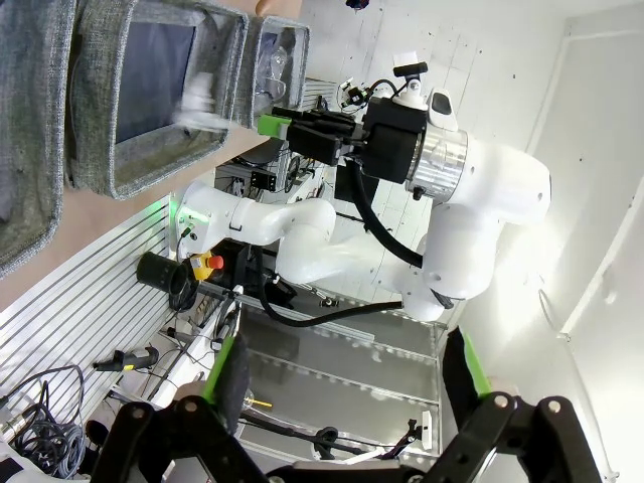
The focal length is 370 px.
<question>the spot at pixel <332, 26> further than 6 metres from cam
(Y/N)</question>
<answer>N</answer>
<question>Quick one: the spot at pixel <606, 65> nearer the lens than the spot at pixel <520, 136>? (Y/N)</question>
<answer>Y</answer>
<question>which of the spot at pixel <188, 38> and the spot at pixel <361, 25> does the camera see from farther away</question>
<answer>spot at pixel <361, 25></answer>
